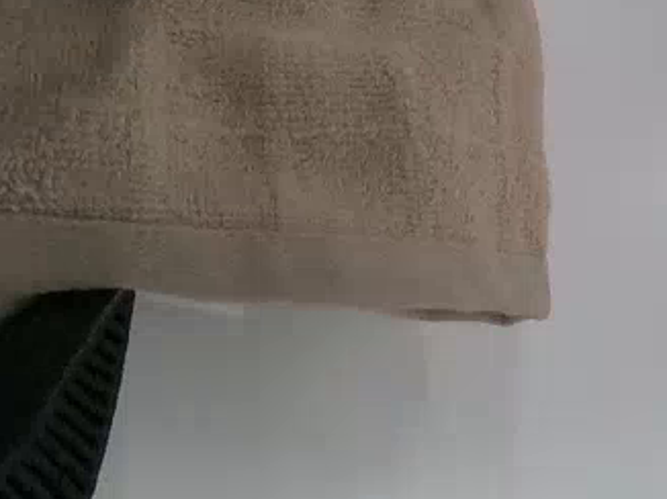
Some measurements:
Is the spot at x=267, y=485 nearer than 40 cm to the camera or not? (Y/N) Y
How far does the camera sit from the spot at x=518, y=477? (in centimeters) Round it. Its depth is about 23 cm.
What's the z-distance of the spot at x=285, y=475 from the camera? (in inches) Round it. I'd say 7 in.
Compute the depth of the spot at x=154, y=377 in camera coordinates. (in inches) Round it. The spot at x=154, y=377 sits about 7 in away.
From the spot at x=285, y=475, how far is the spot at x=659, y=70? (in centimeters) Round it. roughly 27 cm
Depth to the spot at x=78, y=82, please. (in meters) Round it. Approximately 0.18 m.
